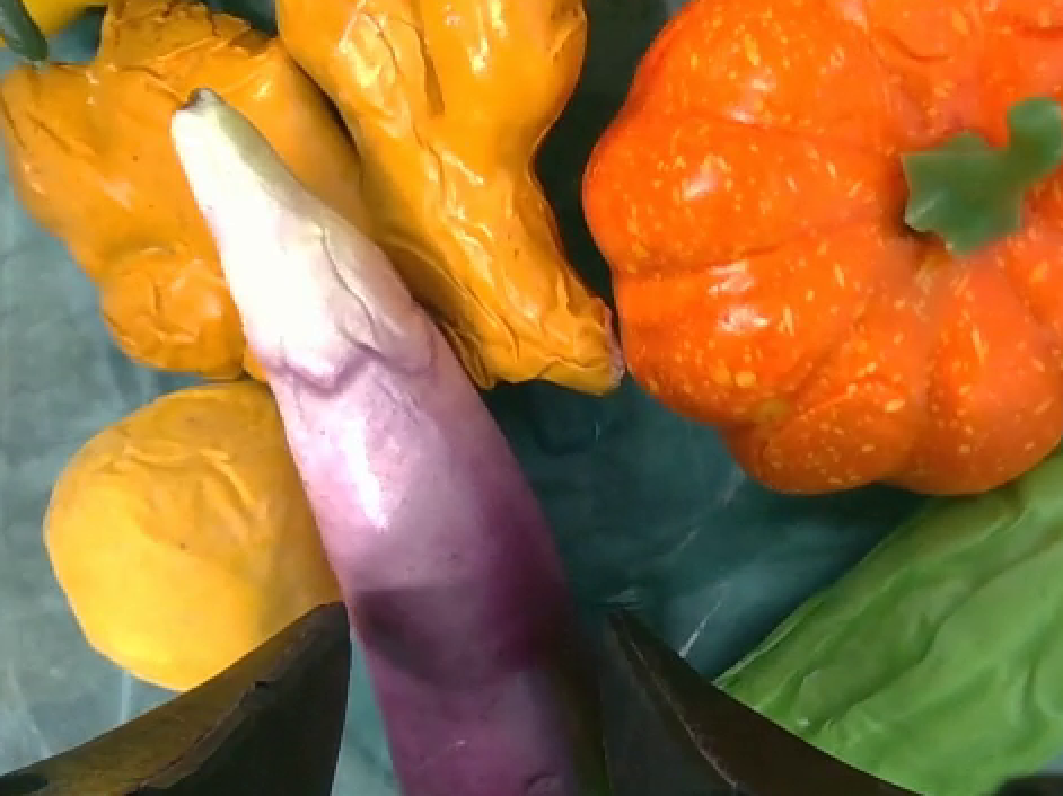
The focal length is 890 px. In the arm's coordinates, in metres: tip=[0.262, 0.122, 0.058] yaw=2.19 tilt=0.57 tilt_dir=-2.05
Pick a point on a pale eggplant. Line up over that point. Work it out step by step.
Pale eggplant: pixel (441, 546)
Spot straight below the gripper: (468, 630)
Gap right in the image ≈ -0.003 m
Gap up in the image ≈ 0.017 m
Image right, in the arm's axes = (cos(yaw), sin(yaw)) = (cos(2.19), sin(2.19)) = (-0.580, 0.814)
Image up, in the arm's axes = (-sin(yaw), cos(yaw)) = (-0.814, -0.580)
Move = gap right × image right + gap up × image up = -0.003 × (-0.580, 0.814) + 0.017 × (-0.814, -0.580) = (-0.012, -0.012) m
New position = tip + move = (0.262, 0.122) + (-0.012, -0.012) = (0.250, 0.110) m
Distance to move = √((-0.012)² + (-0.012)²) = 0.017 m
Lined up to begin with (within 0.02 m)? 0.017 < 0.02, so yes
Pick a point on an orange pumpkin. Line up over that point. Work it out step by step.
Orange pumpkin: pixel (856, 346)
Spot straight below the gripper: (468, 630)
Gap right in the image ≈ 0.054 m
Gap up in the image ≈ 0.053 m
Image right, in the arm's axes = (cos(yaw), sin(yaw)) = (cos(2.19), sin(2.19)) = (-0.580, 0.814)
Image up, in the arm's axes = (-sin(yaw), cos(yaw)) = (-0.814, -0.580)
Move = gap right × image right + gap up × image up = 0.054 × (-0.580, 0.814) + 0.053 × (-0.814, -0.580) = (-0.074, 0.013) m
New position = tip + move = (0.262, 0.122) + (-0.074, 0.013) = (0.188, 0.135) m
Distance to move = √((-0.074)² + 0.013²) = 0.075 m
Lined up to begin with (within 0.02 m)? 0.075 ≥ 0.02, so no
